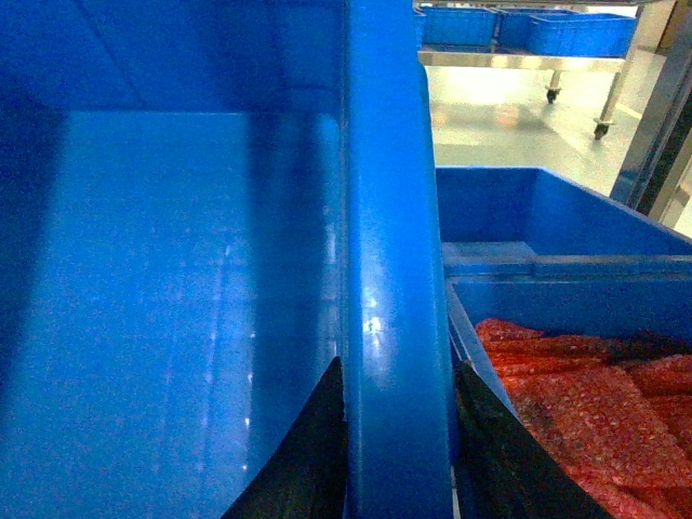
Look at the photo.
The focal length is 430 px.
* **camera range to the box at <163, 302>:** 23.5 cm
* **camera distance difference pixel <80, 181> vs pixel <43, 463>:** 5.7 cm
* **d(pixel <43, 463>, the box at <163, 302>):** 9.1 cm
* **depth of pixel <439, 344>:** 7.7 cm
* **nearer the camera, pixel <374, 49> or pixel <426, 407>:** pixel <426, 407>
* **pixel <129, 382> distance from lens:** 21.8 cm
